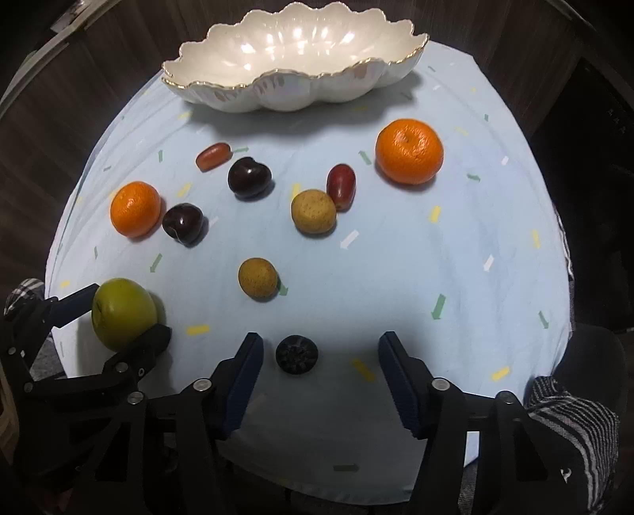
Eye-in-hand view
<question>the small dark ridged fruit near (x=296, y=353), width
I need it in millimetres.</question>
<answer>22 mm.</answer>
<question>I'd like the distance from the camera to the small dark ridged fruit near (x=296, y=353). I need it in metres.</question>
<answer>0.120 m.</answer>
